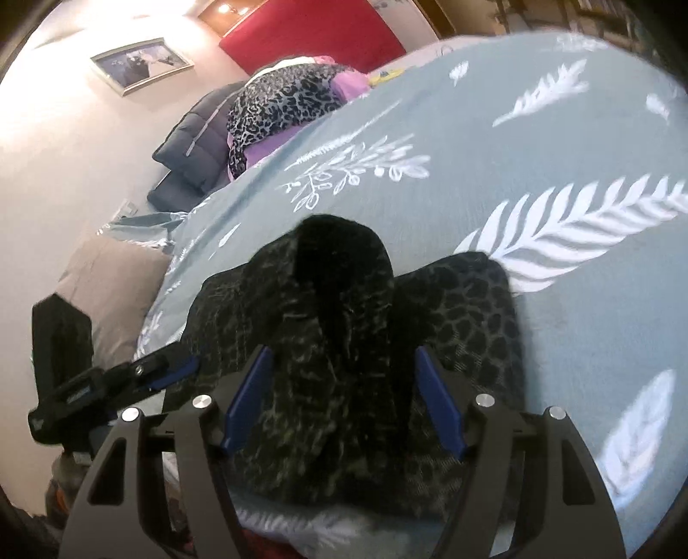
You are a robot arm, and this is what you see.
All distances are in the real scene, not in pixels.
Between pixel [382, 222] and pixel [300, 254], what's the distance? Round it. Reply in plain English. The straight-line distance between pixel [382, 222] and pixel [300, 254] is 15 centimeters.
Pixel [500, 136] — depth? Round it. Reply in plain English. The distance between the lens and pixel [500, 136] is 23 centimeters.
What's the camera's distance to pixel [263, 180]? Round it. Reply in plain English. Pixel [263, 180] appears at a camera distance of 59 centimeters.
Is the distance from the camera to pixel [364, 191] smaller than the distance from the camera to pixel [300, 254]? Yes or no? No
